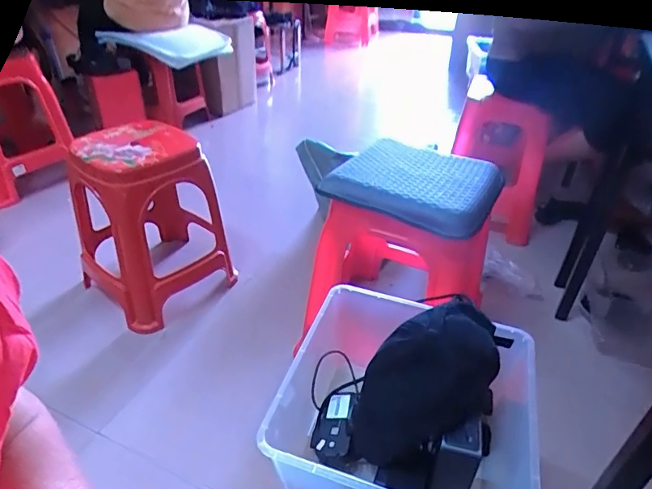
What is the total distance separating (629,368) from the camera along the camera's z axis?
4.019 ft

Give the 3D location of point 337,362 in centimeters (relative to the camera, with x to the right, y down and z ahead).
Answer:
(1.8, 18.2, 72.3)

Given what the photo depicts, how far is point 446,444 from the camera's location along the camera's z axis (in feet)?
1.76

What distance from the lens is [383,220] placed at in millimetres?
908

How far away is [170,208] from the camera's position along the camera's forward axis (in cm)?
152.9

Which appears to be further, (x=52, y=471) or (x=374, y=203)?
(x=374, y=203)

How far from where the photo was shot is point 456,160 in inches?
41.11

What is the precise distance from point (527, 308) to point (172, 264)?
3.744ft

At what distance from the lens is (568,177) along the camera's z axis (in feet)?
6.41

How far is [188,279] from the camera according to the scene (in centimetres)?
127.2

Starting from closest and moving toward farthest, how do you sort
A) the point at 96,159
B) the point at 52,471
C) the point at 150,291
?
the point at 52,471, the point at 96,159, the point at 150,291

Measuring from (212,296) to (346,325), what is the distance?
700mm

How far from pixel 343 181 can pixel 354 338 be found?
1.122 ft

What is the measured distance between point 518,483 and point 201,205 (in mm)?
1019

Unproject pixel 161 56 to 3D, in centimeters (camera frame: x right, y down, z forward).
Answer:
(-78.9, -90.1, 224.2)

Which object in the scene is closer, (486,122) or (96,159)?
(96,159)

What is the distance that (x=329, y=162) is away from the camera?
1.50 m

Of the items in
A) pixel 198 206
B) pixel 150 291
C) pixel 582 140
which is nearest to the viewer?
pixel 150 291

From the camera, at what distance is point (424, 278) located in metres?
1.33

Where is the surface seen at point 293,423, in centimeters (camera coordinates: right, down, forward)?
(-4.7, 25.4, 66.7)

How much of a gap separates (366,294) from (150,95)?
7.157 feet

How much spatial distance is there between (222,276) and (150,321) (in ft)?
0.75

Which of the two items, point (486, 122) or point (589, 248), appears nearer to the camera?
point (589, 248)
